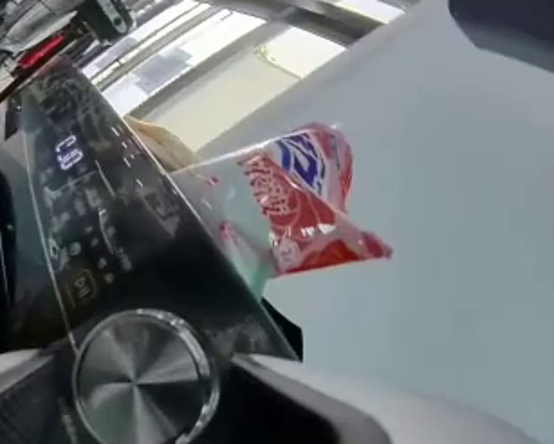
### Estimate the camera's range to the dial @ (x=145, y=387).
about 8.5 centimetres

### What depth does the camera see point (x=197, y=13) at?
about 238.4 centimetres

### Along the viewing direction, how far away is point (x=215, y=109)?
about 176.2 centimetres

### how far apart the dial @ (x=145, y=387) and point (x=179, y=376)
about 1.4 centimetres

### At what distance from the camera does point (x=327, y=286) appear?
about 91.2 centimetres

